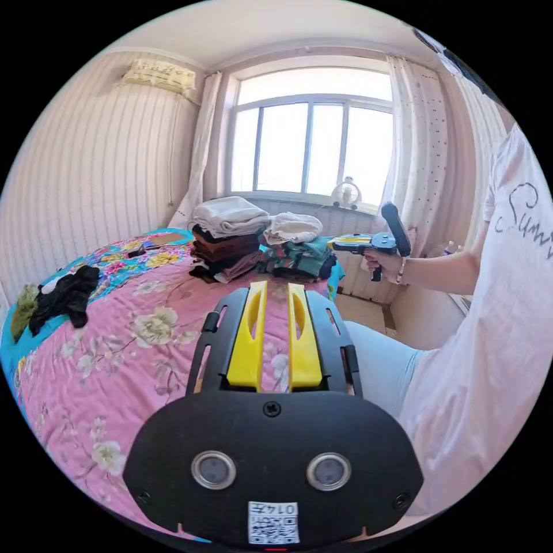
Is pixel (172, 335) at a shallower depth than pixel (300, 211)?
=> yes
Is pixel (262, 152) at a shallower depth than pixel (320, 277)?
=> no
Is pixel (378, 226) at a shallower depth than pixel (164, 355)?
=> no
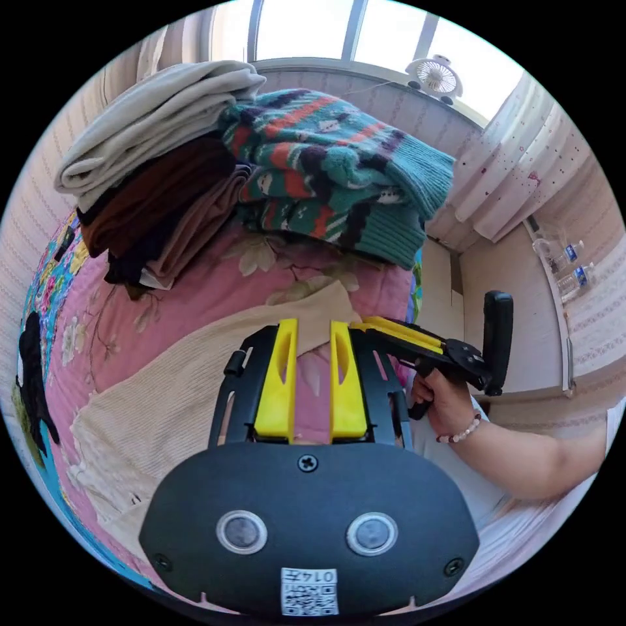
Is pixel (290, 313) at a shallower depth than pixel (325, 172)?
=> no
Is pixel (332, 238) at a shallower depth than pixel (396, 284)?
=> yes
